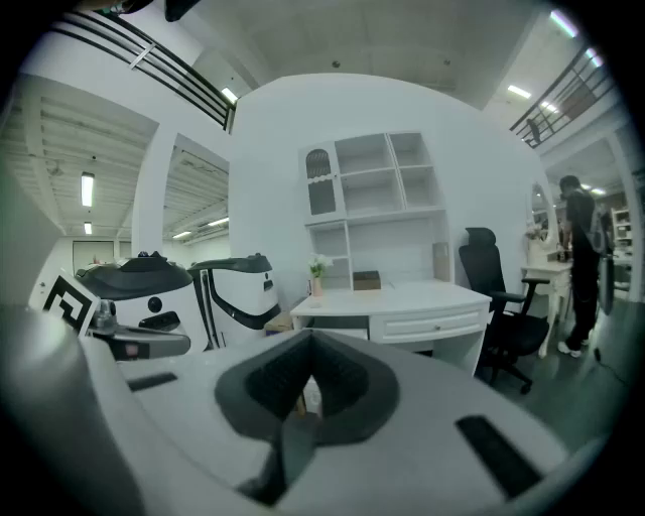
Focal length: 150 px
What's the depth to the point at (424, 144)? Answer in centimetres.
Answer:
80.4 centimetres
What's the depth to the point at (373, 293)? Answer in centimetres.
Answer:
89.0 centimetres
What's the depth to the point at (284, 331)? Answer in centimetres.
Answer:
72.5 centimetres
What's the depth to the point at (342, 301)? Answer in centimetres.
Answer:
80.9 centimetres
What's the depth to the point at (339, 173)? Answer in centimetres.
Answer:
96.1 centimetres
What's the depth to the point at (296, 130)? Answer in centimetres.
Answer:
127.2 centimetres
